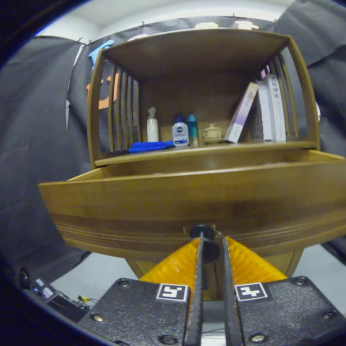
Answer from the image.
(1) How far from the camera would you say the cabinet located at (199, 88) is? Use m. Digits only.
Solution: 0.634
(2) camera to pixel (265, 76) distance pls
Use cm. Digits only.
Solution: 41.2
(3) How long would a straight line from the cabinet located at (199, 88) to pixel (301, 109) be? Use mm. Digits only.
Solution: 664
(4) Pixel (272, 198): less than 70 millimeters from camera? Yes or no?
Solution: No
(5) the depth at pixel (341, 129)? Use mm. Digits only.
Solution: 520
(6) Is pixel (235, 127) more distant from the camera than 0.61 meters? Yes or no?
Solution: No
